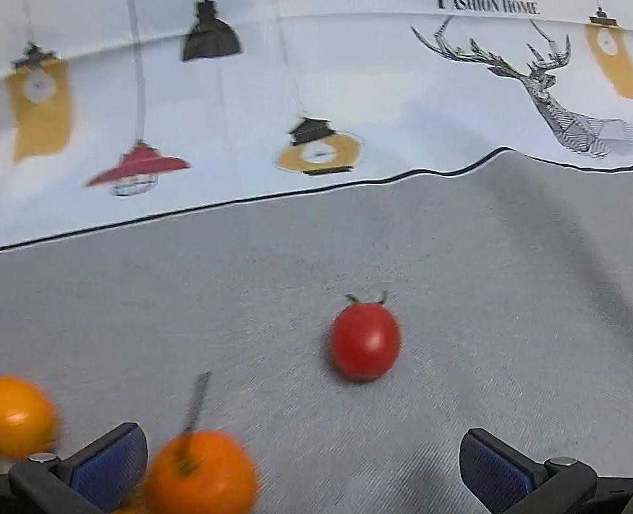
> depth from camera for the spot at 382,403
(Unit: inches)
Approximately 7.5 in.
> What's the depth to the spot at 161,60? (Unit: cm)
It's roughly 42.7 cm from the lens.
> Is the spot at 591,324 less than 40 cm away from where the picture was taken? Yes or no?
Yes
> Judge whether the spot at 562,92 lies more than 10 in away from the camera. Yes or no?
Yes
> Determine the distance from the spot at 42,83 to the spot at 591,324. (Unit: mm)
The distance is about 475 mm.
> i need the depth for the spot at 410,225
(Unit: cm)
It's about 28.3 cm away.
